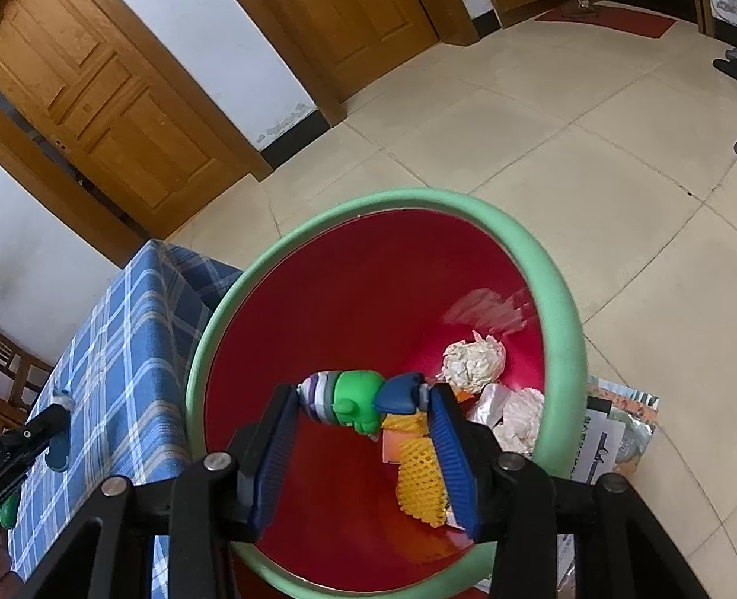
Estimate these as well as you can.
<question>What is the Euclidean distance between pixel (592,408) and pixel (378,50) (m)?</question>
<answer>2.019 meters</answer>
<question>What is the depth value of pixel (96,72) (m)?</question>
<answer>1.160 meters</answer>
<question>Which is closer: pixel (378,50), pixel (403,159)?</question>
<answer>Pixel (403,159)</answer>
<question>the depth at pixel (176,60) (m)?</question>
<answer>1.152 meters</answer>
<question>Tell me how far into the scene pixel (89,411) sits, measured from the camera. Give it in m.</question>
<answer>0.261 meters</answer>
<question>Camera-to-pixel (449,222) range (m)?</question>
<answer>0.199 meters</answer>
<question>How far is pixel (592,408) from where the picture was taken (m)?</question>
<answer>0.303 meters</answer>
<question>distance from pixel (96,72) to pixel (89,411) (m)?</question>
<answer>1.879 meters</answer>
